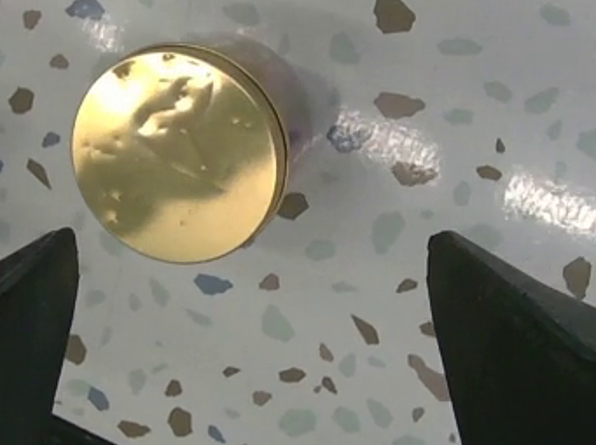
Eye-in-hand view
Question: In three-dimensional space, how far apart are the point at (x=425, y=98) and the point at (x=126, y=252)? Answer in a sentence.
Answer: Measured in 3D, the distance from the point at (x=425, y=98) to the point at (x=126, y=252) is 168 millimetres.

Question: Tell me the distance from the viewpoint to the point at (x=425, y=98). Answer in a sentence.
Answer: In camera coordinates, the point at (x=425, y=98) has a depth of 289 millimetres.

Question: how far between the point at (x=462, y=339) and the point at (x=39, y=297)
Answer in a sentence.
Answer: The distance separating the point at (x=462, y=339) and the point at (x=39, y=297) is roughly 76 millimetres.

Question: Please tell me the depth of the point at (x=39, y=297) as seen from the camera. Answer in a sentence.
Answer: The image puts the point at (x=39, y=297) at a depth of 120 millimetres.

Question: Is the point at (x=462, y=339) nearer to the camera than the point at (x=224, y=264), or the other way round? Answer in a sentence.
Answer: Between the point at (x=224, y=264) and the point at (x=462, y=339), the one closer to the camera is the point at (x=462, y=339).

